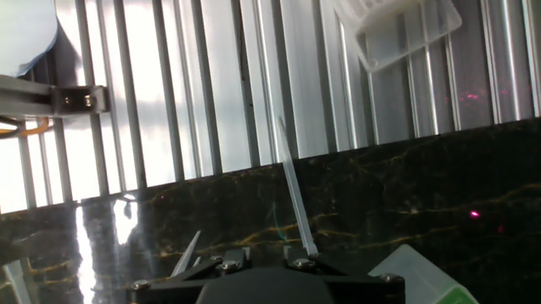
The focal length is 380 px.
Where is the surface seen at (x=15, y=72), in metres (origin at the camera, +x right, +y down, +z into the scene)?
(-0.245, -0.076, 0.370)

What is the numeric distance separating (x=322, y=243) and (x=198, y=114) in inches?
7.17

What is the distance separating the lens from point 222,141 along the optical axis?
39.2 cm

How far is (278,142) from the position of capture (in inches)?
15.31

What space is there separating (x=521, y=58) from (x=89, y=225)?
0.465 meters

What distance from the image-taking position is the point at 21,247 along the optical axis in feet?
1.335

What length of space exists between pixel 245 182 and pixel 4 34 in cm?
29.2

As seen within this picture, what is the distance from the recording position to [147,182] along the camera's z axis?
1.305ft

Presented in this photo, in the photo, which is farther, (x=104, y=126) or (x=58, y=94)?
(x=104, y=126)

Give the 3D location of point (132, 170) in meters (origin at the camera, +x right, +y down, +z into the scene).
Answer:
(-0.142, 0.019, 0.398)

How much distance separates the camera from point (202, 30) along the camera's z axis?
39.1 cm

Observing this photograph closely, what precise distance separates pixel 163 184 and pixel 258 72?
0.151 m

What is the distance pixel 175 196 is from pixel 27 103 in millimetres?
155

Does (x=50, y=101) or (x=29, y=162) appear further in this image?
(x=29, y=162)

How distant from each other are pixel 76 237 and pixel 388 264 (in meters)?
0.318

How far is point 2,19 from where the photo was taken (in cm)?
39.7

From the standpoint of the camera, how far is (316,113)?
0.386m

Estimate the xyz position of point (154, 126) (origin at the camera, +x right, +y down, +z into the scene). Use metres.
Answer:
(-0.119, -0.026, 0.396)

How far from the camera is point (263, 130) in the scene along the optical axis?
390 mm

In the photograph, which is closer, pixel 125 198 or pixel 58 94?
pixel 58 94

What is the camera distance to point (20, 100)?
321 mm
